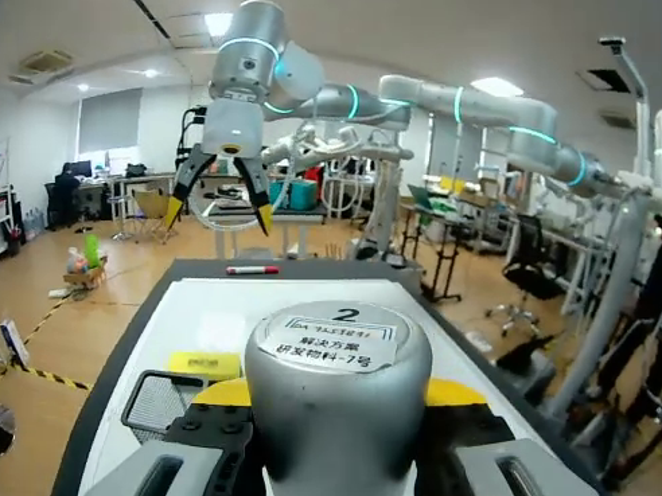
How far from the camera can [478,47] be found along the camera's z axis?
2.287m

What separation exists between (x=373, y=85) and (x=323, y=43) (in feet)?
5.773

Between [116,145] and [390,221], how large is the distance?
5107 millimetres

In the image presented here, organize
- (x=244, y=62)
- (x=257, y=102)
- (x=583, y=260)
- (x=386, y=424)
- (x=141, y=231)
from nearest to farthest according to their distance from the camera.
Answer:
(x=386, y=424) → (x=244, y=62) → (x=257, y=102) → (x=583, y=260) → (x=141, y=231)

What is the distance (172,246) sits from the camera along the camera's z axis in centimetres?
311.9

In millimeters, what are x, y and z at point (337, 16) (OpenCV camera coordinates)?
(26, -2414, 2241)

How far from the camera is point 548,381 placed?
0.977 meters

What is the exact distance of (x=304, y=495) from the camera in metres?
0.061

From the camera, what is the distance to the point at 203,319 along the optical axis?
0.508 metres

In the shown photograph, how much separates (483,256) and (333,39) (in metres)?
3.706

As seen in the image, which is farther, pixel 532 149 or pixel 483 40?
pixel 483 40

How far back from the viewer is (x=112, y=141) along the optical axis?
3914 mm

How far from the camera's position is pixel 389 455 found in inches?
2.40

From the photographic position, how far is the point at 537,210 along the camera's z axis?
2814 millimetres

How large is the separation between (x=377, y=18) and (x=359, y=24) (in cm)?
27.6

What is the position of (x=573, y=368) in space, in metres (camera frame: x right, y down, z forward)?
(0.909, 0.450, 0.705)

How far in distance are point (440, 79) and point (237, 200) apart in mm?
3824

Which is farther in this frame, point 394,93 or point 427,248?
point 427,248

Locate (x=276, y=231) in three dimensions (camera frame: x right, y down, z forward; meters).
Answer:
(-0.724, -0.216, 3.742)

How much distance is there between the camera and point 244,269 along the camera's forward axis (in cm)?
74.9

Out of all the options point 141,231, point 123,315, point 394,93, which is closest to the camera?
point 394,93

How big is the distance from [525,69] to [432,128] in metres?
2.132

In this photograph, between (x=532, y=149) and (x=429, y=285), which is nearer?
(x=532, y=149)
